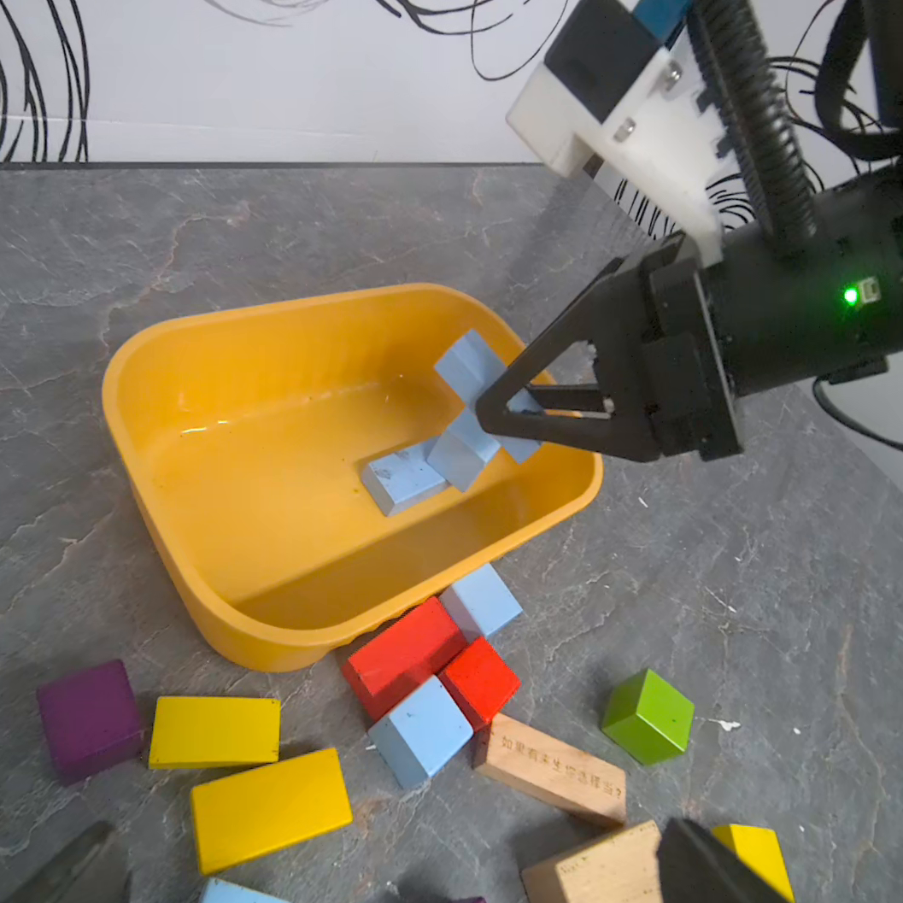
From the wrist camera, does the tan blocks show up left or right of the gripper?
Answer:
Right
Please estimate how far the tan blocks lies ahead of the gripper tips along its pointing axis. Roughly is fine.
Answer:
127 millimetres
